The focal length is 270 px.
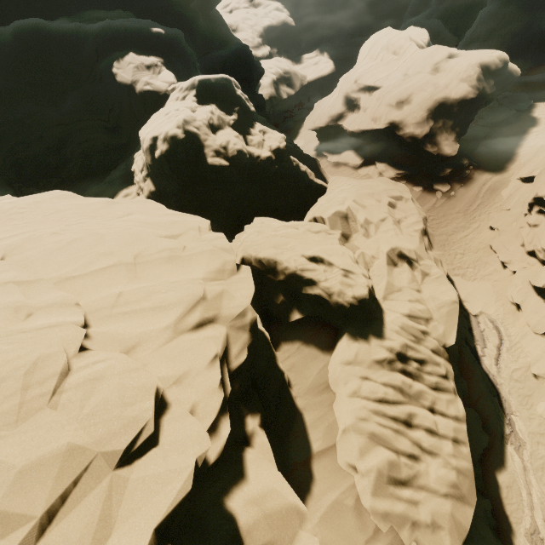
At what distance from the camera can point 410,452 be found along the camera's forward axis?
9109mm

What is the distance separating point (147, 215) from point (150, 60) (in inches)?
582

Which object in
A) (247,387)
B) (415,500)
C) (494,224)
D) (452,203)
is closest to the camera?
(247,387)

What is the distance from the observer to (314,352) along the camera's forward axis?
412 inches

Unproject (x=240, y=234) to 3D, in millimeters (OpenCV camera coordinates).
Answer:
(-1453, -1724, 12398)

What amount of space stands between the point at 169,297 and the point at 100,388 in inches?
113

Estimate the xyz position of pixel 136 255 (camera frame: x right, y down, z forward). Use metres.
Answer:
(-4.32, -0.53, 8.66)

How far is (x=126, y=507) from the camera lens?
14.6 ft

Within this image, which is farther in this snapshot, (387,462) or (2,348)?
(387,462)

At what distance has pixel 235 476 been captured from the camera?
19.7 feet

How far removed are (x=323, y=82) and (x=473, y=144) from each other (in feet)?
91.0

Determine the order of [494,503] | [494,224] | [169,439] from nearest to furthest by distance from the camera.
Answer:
[169,439], [494,503], [494,224]

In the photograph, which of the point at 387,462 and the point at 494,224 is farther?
the point at 494,224

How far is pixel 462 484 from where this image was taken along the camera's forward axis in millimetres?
9219

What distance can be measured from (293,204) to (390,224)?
6.92 metres

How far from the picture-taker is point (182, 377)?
6.45 metres

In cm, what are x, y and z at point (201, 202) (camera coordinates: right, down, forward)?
(-416, -411, 1593)

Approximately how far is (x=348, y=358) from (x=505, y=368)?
30.4ft

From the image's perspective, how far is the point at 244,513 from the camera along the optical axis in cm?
563

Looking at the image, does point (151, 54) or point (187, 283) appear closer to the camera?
point (187, 283)

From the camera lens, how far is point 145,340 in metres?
6.81

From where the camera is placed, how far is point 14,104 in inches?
700

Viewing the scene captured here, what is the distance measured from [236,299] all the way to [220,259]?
1649mm
